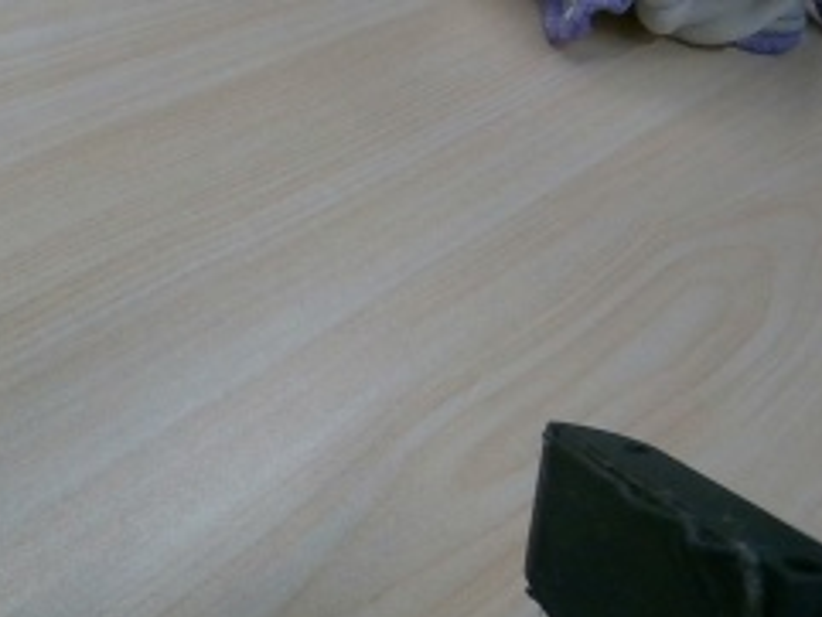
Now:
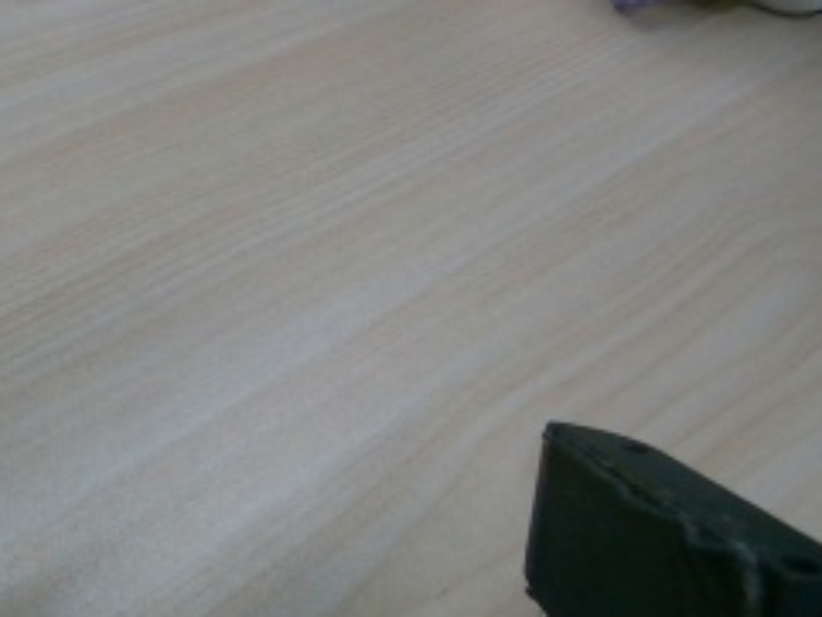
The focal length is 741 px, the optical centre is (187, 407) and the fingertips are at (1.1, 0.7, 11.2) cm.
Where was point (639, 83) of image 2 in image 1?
[564, 111]
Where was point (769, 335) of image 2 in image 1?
[683, 347]
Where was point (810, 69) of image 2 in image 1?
[722, 99]
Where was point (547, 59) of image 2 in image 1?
[478, 89]
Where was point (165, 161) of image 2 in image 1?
[113, 188]
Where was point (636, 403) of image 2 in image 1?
[561, 412]
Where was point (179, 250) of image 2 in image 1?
[125, 273]
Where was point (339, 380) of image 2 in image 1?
[278, 395]
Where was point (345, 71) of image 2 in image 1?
[286, 100]
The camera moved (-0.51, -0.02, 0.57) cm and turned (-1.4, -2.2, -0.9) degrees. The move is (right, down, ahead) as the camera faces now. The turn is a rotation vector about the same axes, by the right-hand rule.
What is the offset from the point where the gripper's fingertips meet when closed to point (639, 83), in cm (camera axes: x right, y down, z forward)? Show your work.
In image 1: (564, 111)
Lens distortion: small
Without the rotation = (564, 111) rotated by (1.4, 2.2, 0.9) degrees = (610, 90)
Disparity in x = 610 - 639 = -29 px
Pixels from centre = 610 - 187 = 423 px
Depth = (focal length * move right - pixels from centre * move ahead) / disparity = (741 * (-0.51) - 423 * 0.57) / (-29) = (-377.91 - 241.11) / (-29) = -619.02 / (-29) = 21.3 cm
Right of the camera = (x - centre x) * depth / focal length = (639 - 187) * 21.3 / 741 = 13.0 cm
Down from the camera = (y - centre y) * depth / focal length = (83 - 407) * 21.3 / 741 = -9.3 cm
From the fingertips = (right, down, depth) - fingertips = (13.0, -9.3, 21.3) - (1.1, 0.7, 11.2) = (11.9, -10.0, 10.1) cm
Would the fingertips close on that exact spot? no
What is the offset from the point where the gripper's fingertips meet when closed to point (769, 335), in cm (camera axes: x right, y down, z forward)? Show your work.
In image 1: (683, 347)
Lens distortion: small
Without the rotation = (683, 347) rotated by (1.4, 2.2, 0.9) degrees = (728, 335)
Disparity in x = 728 - 769 = -41 px
Pixels from centre = 728 - 187 = 541 px
Depth = (focal length * move right - pixels from centre * move ahead) / disparity = (741 * (-0.51) - 541 * 0.57) / (-41) = (-377.91 - 308.37) / (-41) = -686.28 / (-41) = 16.7 cm
Right of the camera: about 13.3 cm
Down from the camera: about -1.6 cm
From the fingertips = (right, down, depth) - fingertips = (13.3, -1.6, 16.7) - (1.1, 0.7, 11.2) = (12.2, -2.3, 5.5) cm
Would the fingertips close on that exact spot? no
